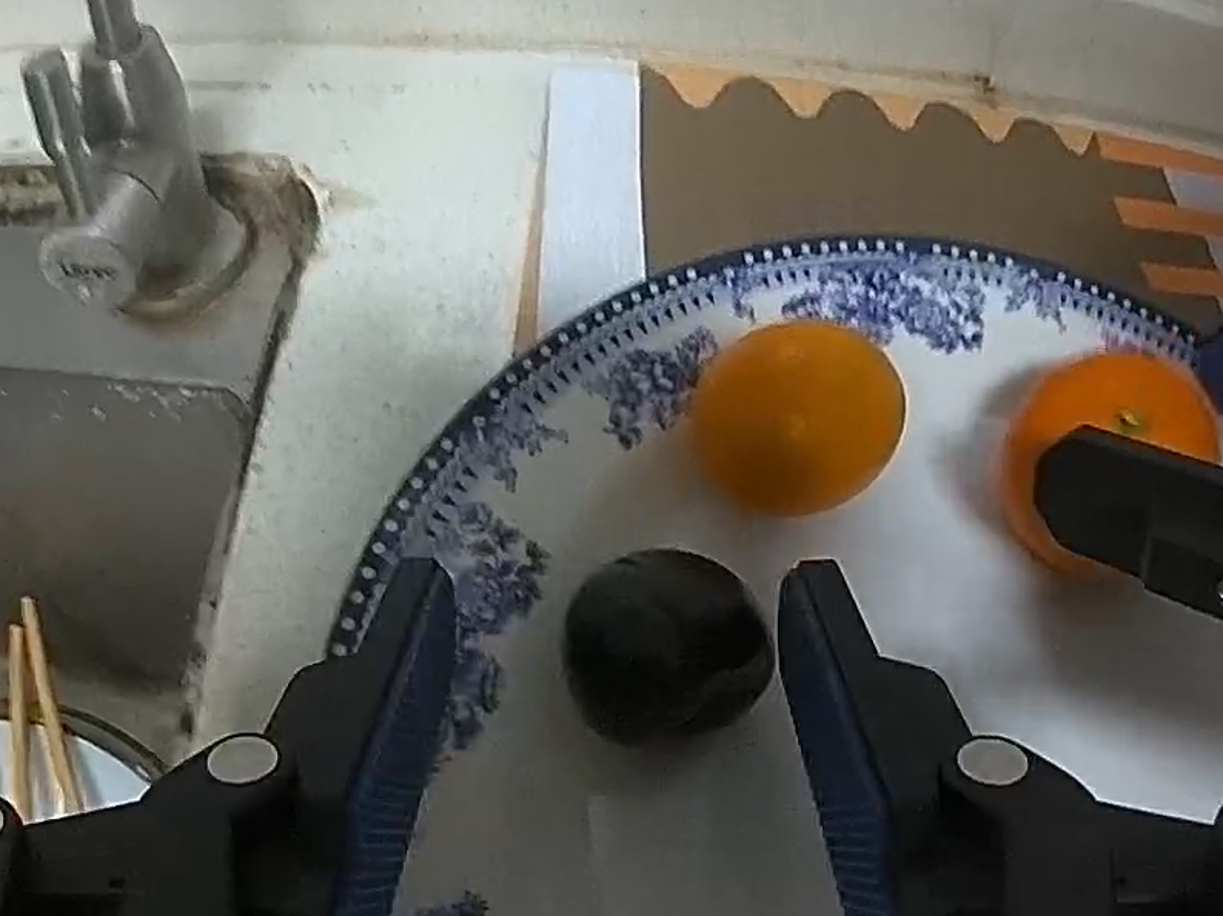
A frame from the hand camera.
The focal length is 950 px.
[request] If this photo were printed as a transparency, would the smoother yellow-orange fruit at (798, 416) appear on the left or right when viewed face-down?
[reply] left
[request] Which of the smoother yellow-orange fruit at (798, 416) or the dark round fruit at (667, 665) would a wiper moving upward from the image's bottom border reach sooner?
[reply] the dark round fruit
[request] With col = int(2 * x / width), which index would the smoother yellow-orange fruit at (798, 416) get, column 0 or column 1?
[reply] column 1
